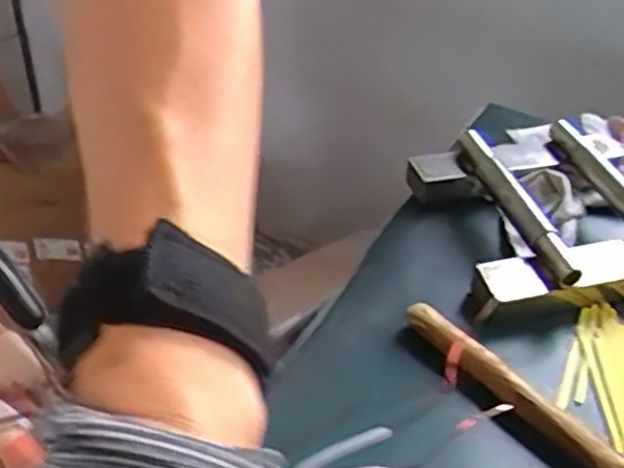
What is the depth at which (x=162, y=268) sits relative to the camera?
0.180 m

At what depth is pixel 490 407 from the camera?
46.4 centimetres

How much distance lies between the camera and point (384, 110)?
4.691 ft

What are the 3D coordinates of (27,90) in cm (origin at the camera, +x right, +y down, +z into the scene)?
(-64.0, -32.4, 168.1)

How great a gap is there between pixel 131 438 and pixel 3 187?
140.2 cm

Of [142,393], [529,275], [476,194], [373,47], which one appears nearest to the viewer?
[142,393]

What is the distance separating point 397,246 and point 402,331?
94 mm

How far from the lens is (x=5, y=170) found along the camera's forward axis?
1.442 metres

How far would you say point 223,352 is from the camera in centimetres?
19.3

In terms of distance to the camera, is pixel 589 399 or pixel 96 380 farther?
pixel 589 399

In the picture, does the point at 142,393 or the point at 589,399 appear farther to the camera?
the point at 589,399

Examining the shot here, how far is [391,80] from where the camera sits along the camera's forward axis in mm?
1413

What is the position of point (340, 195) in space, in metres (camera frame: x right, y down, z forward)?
(0.063, -0.085, 1.582)

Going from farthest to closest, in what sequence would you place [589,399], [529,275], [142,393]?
[529,275] > [589,399] > [142,393]

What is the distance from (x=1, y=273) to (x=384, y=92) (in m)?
0.908

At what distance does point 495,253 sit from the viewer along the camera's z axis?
1.834ft

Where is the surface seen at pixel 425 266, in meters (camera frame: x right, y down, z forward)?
(0.089, 0.025, 0.563)

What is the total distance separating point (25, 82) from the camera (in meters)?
1.673

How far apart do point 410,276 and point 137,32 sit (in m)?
0.368

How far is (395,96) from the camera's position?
1.407 m

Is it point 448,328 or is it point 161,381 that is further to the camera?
point 448,328

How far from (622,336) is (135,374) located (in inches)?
17.11

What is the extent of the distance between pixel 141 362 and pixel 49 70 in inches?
64.31
